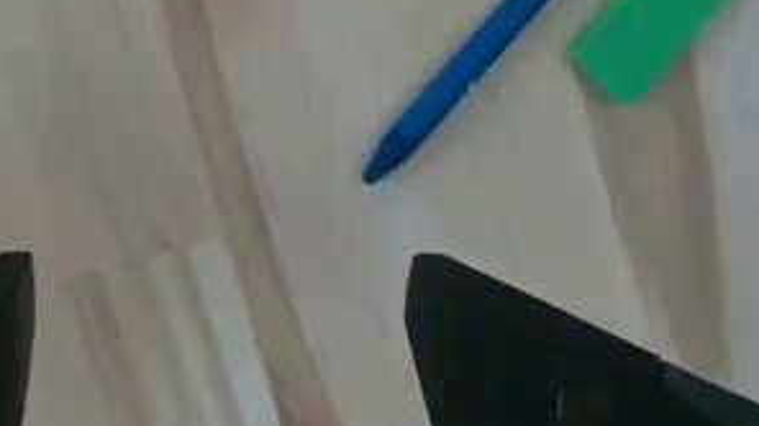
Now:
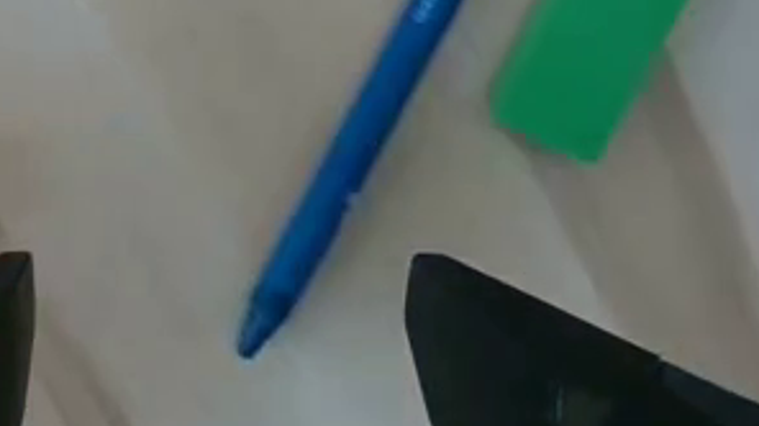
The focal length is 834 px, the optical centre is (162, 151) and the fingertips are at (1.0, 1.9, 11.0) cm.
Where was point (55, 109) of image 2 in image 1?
out of view
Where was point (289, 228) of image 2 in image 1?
[423, 91]
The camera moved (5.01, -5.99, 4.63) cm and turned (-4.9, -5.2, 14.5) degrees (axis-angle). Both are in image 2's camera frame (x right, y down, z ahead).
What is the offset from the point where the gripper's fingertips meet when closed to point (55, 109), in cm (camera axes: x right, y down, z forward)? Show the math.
Same point in image 1: out of view, so can't triangulate
Depth: about 14.5 cm
Right of the camera = (x - centre x) * depth / focal length = (55 - 162) * 14.5 / 834 = -1.9 cm
Down from the camera = (y - centre y) * depth / focal length = (109 - 151) * 14.5 / 834 = -0.7 cm
From the fingertips = (right, down, depth) - fingertips = (-1.9, -0.7, 14.5) - (1.0, 1.9, 11.0) = (-2.9, -2.6, 3.5) cm
Would the fingertips close on that exact spot? no
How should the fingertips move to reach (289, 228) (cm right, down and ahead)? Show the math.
Same point in image 1: (423, 91)
Lens distortion: small
With the camera's turn undone = (423, 91) rotated by (4.9, 5.2, -14.5) degrees = (478, -60)
Shift in y = -60 - 228 = -288 px
Pixels from centre = -60 - 151 = -211 px
Depth = (focal length * move down - pixels from centre * move ahead) / shift = (834 * (-5.99) - (-211) * 4.63) / (-288) = (-4995.66 - (-976.93)) / (-288) = -4018.73 / (-288) = 14.0 cm
Right of the camera = (x - centre x) * depth / focal length = (289 - 162) * 14.0 / 834 = 2.1 cm
Down from the camera = (y - centre y) * depth / focal length = (228 - 151) * 14.0 / 834 = 1.3 cm
From the fingertips = (right, down, depth) - fingertips = (2.1, 1.3, 14.0) - (1.0, 1.9, 11.0) = (1.1, -0.6, 3.0) cm
Would the fingertips close on that exact spot? no
